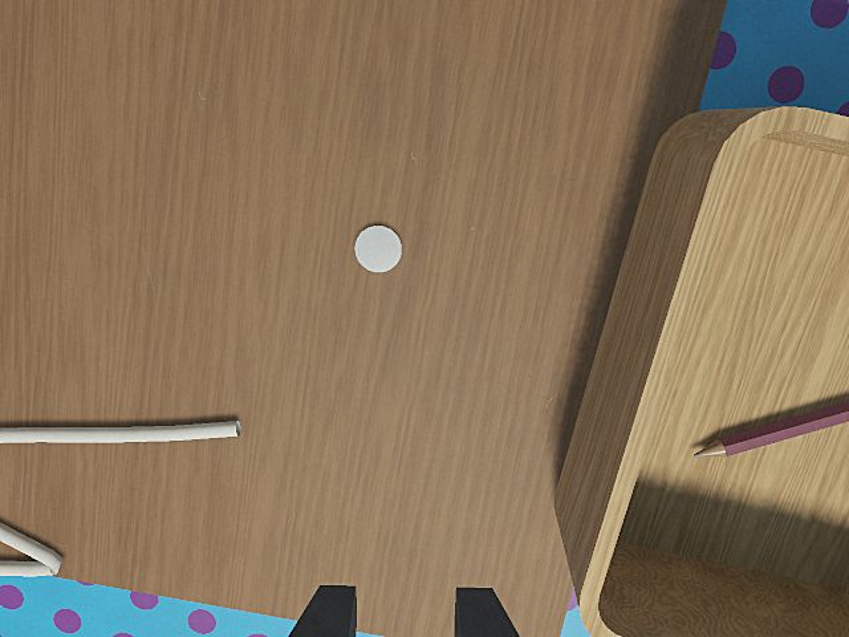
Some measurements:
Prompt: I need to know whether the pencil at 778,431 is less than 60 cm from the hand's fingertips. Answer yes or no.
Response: yes

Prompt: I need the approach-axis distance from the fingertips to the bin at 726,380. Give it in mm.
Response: 189 mm

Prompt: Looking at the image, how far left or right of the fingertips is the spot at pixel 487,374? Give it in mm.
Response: right: 32 mm

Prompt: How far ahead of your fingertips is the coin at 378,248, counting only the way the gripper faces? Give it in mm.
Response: 204 mm

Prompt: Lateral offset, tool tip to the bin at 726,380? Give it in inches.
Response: right: 5.2 in

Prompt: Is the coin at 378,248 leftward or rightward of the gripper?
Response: left

